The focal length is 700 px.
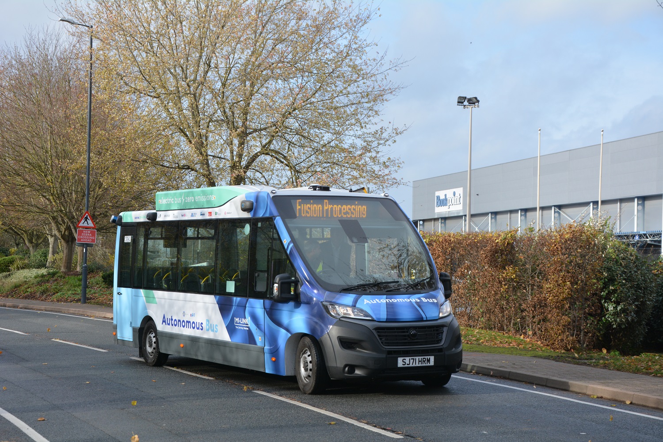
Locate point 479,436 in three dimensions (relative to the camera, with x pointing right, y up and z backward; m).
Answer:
(1.41, -2.05, -6.69)

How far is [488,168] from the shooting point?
69.7 meters

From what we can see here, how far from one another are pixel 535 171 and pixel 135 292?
2211 inches

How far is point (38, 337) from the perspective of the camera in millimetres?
16109

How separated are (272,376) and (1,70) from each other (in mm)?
27447

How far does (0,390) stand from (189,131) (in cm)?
1506

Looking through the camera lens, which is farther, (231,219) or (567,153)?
(567,153)

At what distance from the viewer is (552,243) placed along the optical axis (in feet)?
47.5

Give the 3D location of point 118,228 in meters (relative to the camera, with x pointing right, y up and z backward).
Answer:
(-4.06, -0.15, -13.34)

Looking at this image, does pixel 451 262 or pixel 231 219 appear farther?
pixel 451 262

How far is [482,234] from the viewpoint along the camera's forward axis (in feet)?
55.5

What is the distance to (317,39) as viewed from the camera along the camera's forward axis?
23.8 meters

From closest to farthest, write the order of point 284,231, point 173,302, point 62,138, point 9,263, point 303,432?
point 303,432, point 284,231, point 173,302, point 62,138, point 9,263

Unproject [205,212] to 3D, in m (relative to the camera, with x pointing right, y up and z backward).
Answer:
(-2.00, 0.14, -11.09)

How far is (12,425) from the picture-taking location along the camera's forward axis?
705 centimetres

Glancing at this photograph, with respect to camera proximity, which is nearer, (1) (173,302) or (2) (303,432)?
(2) (303,432)

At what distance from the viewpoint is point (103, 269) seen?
120 feet

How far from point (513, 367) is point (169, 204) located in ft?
20.8

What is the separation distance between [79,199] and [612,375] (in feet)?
92.8

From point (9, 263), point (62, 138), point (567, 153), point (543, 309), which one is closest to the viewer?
point (543, 309)

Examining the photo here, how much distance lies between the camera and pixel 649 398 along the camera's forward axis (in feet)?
28.5

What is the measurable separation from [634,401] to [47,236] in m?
51.3

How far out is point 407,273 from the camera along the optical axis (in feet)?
30.4
